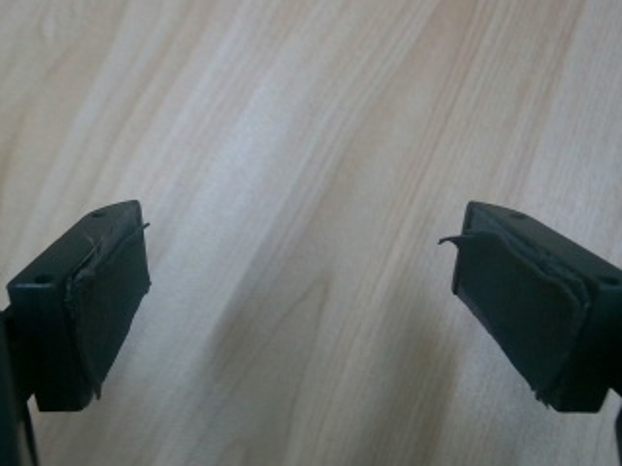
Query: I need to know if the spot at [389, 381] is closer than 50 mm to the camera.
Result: no
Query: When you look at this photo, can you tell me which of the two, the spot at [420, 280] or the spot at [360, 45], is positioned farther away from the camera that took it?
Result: I'd go with the spot at [360, 45].
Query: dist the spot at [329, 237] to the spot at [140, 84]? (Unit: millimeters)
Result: They're about 97 mm apart.
